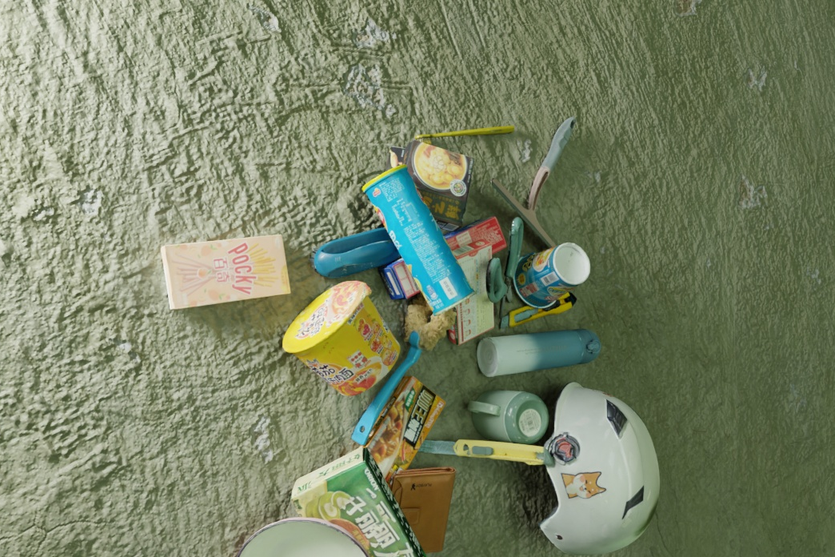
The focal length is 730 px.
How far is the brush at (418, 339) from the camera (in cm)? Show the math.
Edges: (452, 306), (353, 440)
Physical span parallel to the image plane ≈ 24.9 cm
Apparent span = √((452 - 353)² + (440 - 306)²) = 167 px
Distance from the camera = focal length × physical span / apparent span = 730 × 24.9 / 167 = 108.8 cm
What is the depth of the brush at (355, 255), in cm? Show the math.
Edges: (313, 265), (392, 243)
Physical span parallel to the image plane ≈ 12.0 cm
Apparent span = √((392 - 313)² + (265 - 243)²) = 82 px
Distance from the camera = focal length × physical span / apparent span = 730 × 12.0 / 82 = 106.8 cm
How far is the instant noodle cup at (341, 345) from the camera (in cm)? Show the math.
Edges: (371, 289), (300, 360)
Physical span parallel to the image plane ≈ 13.8 cm
Apparent span = √((371 - 300)² + (360 - 289)²) = 100 px
Distance from the camera = focal length × physical span / apparent span = 730 × 13.8 / 100 = 100.7 cm
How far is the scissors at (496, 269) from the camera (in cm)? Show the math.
Edges: (515, 217), (494, 303)
Physical span parallel to the image plane ≈ 13.9 cm
Apparent span = √((515 - 494)² + (303 - 217)²) = 89 px
Distance from the camera = focal length × physical span / apparent span = 730 × 13.9 / 89 = 114.0 cm
